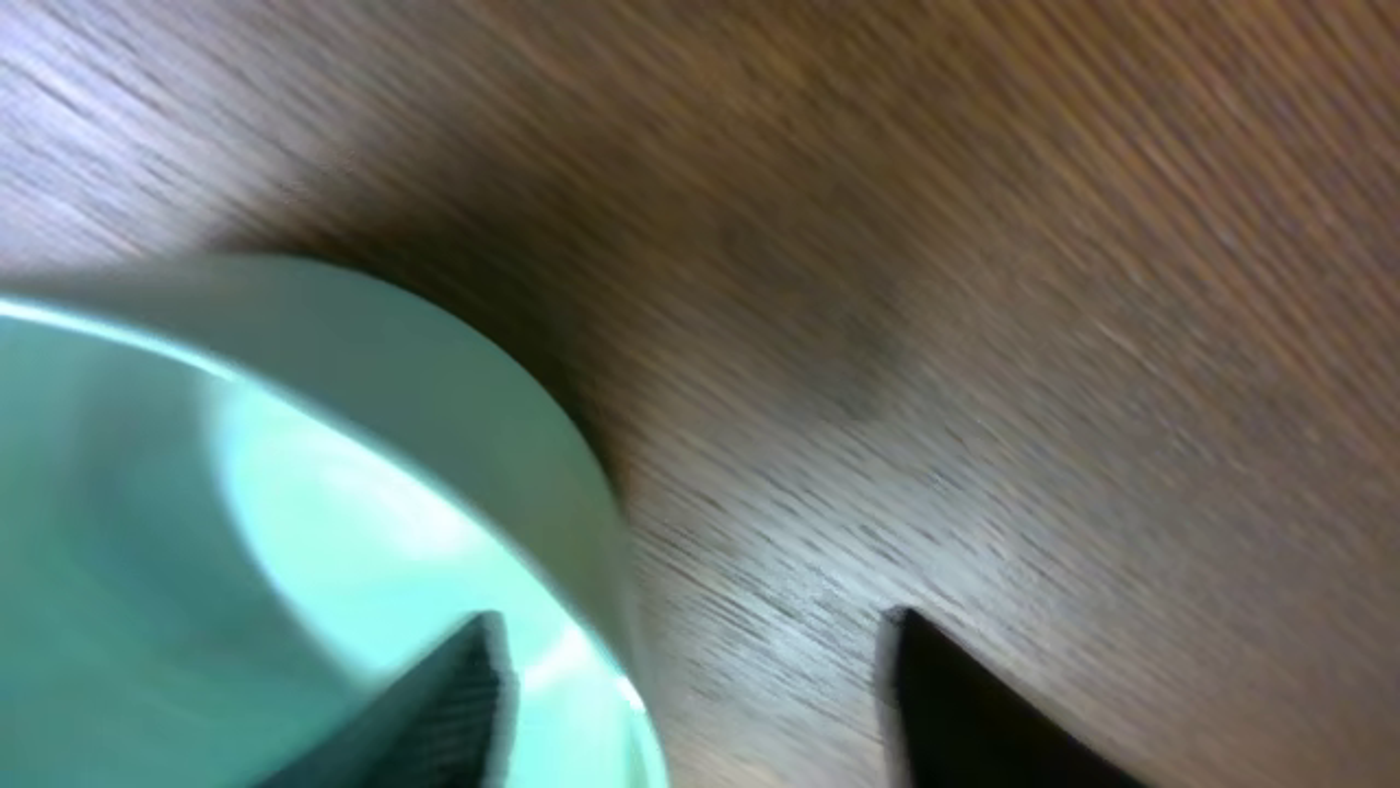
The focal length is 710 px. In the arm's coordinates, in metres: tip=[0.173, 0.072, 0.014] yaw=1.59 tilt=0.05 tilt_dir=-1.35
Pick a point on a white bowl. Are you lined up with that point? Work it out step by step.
White bowl: pixel (302, 482)
Going straight down, the gripper lands at: (705, 521)
Gap right in the image ≈ -0.066 m
Gap up in the image ≈ 0.007 m
Image right, in the arm's axes = (cos(yaw), sin(yaw)) = (cos(1.59), sin(1.59)) = (-0.019, 1.000)
Image up, in the arm's axes = (-sin(yaw), cos(yaw)) = (-1.000, -0.019)
Move = gap right × image right + gap up × image up = -0.066 × (-0.019, 1.000) + 0.007 × (-1.000, -0.019) = (-0.006, -0.066) m
Target = tip + move = (0.173, 0.072) + (-0.006, -0.066) = (0.167, 0.006) m
Distance to move = √((-0.006)² + (-0.066)²) = 0.066 m
Lined up (within 0.02 m)? 0.066 ≥ 0.02, so no
